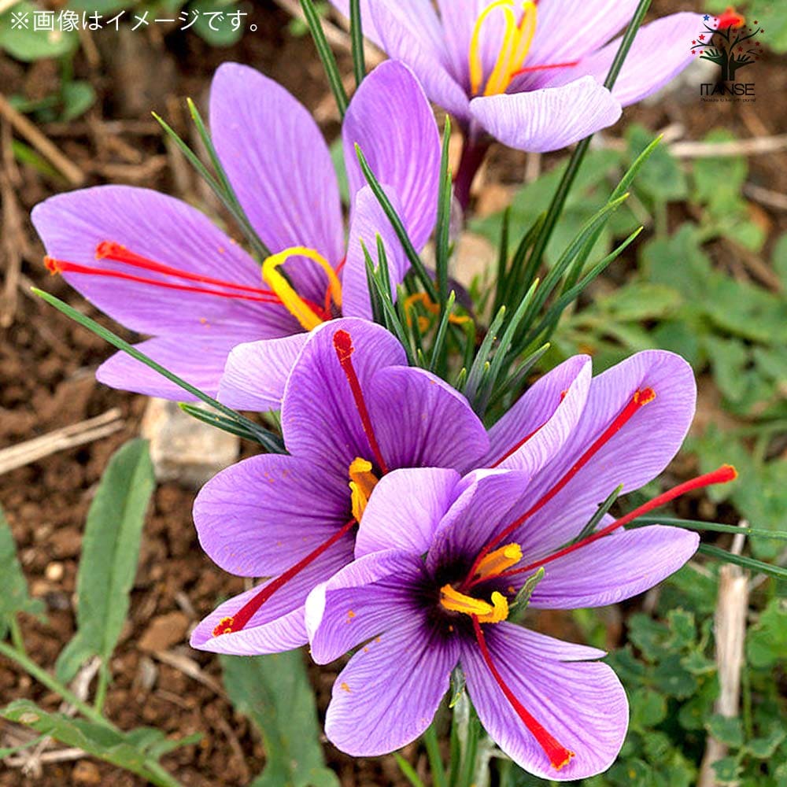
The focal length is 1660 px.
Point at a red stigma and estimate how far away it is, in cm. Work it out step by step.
Location: (160, 269)
Endpoints: (44, 257), (278, 297)
Apparent size = √((278 − 44)² + (297 − 257)²) = 237 px
Physical size ≈ 3.3 cm
Depth = focal length × physical size ÷ apparent size = 1660 × 3.3 ÷ 237 = 23.1 cm
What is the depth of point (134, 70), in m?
0.36
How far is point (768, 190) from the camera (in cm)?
36.9
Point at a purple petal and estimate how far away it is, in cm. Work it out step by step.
Location: (160, 245)
Endpoints: (39, 205), (294, 330)
Apparent size = √((294 − 39)² + (330 − 205)²) = 284 px
Physical size ≈ 4.0 cm
Depth = focal length × physical size ÷ apparent size = 1660 × 4.0 ÷ 284 = 23.4 cm
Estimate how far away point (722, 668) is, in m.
0.26
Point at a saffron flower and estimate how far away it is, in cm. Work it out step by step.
Location: (482, 573)
Endpoints: (344, 749), (693, 384)
Apparent size = √((693 − 344)² + (749 − 384)²) = 505 px
Physical size ≈ 6.3 cm
Depth = focal length × physical size ÷ apparent size = 1660 × 6.3 ÷ 505 = 20.7 cm
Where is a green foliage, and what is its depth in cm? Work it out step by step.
Location: (110, 556)
Endpoints: (70, 678), (138, 440)
Apparent size = √((138 − 70)² + (678 − 440)²) = 248 px
Physical size ≈ 3.9 cm
Depth = focal length × physical size ÷ apparent size = 1660 × 3.9 ÷ 248 = 26.1 cm
